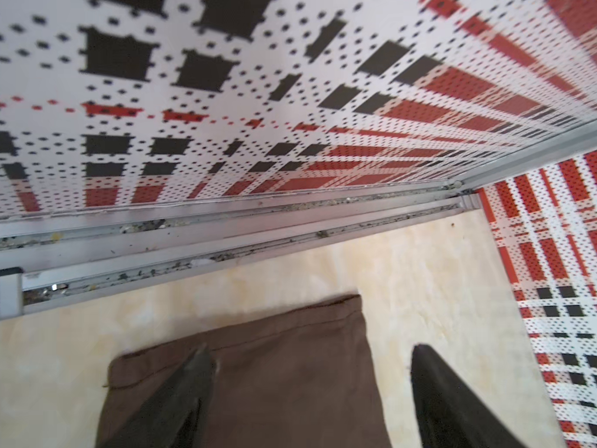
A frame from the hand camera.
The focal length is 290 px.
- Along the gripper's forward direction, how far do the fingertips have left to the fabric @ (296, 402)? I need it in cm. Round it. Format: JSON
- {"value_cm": 8}
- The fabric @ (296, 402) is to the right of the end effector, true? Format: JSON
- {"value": false}
